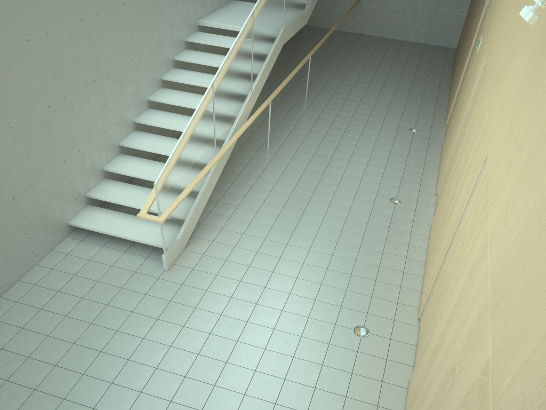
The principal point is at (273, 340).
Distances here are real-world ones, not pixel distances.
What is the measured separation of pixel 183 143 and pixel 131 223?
1382 millimetres

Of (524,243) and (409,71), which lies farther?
(409,71)

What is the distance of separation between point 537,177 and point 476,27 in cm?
808

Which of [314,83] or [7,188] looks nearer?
[7,188]

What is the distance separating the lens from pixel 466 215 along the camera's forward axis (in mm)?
4235

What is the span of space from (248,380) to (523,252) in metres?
2.97

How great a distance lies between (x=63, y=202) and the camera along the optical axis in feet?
19.2

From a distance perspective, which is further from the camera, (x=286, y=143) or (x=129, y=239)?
(x=286, y=143)

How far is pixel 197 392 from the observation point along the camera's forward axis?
14.8 ft

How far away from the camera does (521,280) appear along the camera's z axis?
2.13 metres

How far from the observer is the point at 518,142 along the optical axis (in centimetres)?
289

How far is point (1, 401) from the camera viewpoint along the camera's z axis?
431 centimetres

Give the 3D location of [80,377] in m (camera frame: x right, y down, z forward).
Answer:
(-1.93, 0.37, 4.55)

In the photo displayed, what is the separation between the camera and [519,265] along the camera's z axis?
2220mm

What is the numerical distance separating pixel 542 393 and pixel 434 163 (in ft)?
25.2

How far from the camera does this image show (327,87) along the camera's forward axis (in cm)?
1048

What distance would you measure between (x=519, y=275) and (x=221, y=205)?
5.36 m

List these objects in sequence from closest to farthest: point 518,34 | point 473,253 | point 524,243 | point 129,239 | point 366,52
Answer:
point 524,243 → point 473,253 → point 518,34 → point 129,239 → point 366,52

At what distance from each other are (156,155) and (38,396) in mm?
5043

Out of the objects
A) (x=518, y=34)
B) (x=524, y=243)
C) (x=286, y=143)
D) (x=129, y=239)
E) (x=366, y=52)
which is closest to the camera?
(x=524, y=243)

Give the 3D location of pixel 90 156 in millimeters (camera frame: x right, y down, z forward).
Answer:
(-2470, -2494, 6128)

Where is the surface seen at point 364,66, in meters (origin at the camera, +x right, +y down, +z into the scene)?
(2.36, -7.06, 11.68)

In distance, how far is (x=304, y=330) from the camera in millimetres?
5174
